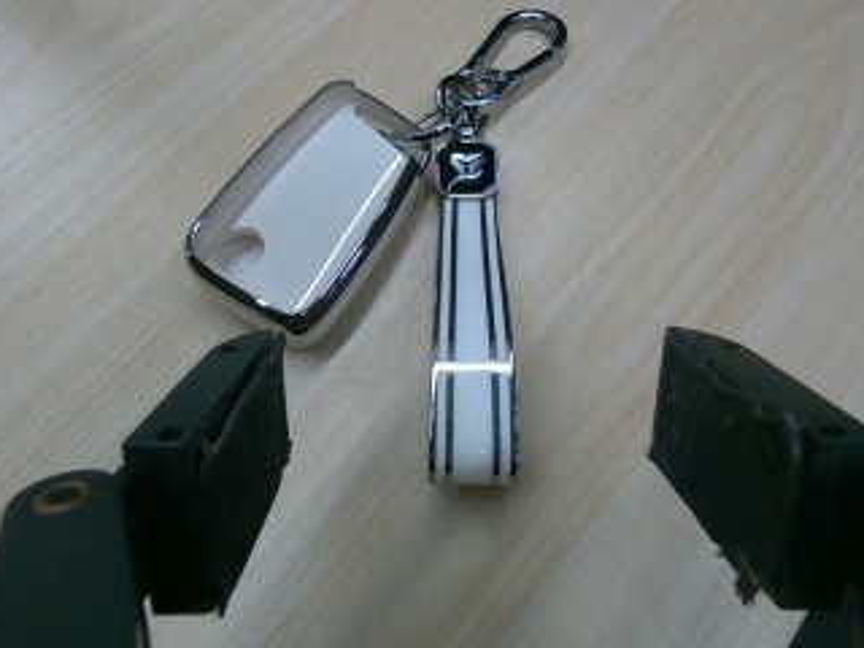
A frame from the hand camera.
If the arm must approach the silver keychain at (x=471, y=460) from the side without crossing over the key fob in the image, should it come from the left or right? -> right
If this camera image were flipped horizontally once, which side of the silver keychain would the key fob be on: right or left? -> right
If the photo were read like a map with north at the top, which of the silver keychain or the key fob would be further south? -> the silver keychain
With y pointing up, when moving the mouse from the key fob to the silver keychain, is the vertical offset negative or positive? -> negative
